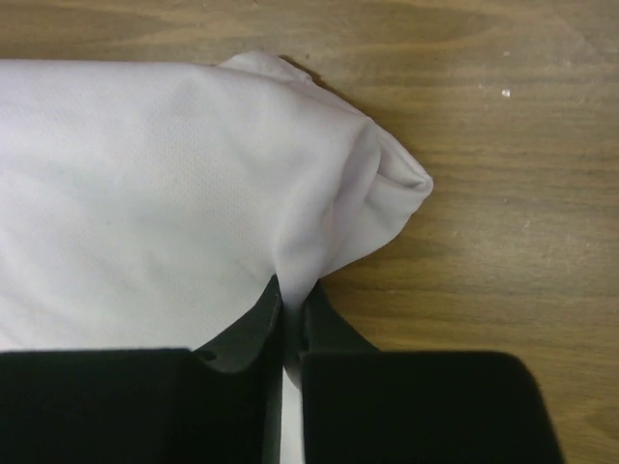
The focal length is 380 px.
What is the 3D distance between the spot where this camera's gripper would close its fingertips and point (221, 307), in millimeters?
32

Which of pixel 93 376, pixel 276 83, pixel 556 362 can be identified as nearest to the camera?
pixel 93 376

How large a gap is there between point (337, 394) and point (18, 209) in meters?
0.170

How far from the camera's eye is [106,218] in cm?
14.4

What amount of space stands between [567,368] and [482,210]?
73mm

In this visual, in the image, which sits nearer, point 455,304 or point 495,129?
point 495,129

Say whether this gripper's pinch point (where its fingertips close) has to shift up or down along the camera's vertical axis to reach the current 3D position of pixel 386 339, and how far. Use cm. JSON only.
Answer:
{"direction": "down", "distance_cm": 2.4}

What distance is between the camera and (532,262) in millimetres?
131

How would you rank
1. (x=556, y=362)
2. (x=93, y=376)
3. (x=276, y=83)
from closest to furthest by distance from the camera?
1. (x=93, y=376)
2. (x=276, y=83)
3. (x=556, y=362)

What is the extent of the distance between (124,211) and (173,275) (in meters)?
0.030

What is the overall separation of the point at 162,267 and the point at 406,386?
0.440 ft

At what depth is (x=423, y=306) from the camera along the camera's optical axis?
0.146 meters

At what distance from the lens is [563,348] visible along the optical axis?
140 millimetres

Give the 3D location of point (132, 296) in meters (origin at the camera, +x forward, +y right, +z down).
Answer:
(0.156, -0.074, 0.026)

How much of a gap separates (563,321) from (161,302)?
15.4 cm

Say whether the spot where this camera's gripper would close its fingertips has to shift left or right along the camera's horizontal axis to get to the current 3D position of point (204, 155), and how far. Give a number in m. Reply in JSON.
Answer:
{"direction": "left", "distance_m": 0.030}

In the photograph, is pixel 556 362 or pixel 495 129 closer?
pixel 495 129

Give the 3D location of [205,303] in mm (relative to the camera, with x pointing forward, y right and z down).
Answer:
(152, -43, 28)

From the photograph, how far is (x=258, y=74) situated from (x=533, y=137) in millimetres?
88

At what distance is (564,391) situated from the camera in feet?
0.480

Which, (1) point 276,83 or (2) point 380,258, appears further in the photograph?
(2) point 380,258

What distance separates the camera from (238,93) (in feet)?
0.383

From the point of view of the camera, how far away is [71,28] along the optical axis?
0.136 m

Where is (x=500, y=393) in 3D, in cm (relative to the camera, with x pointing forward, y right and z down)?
(3.1, 1.6, 1.3)

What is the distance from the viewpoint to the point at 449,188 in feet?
0.420

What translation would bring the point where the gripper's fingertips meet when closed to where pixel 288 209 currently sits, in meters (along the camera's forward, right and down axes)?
(-0.025, -0.002, -0.028)

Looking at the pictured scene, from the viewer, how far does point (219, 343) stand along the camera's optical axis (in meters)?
0.083
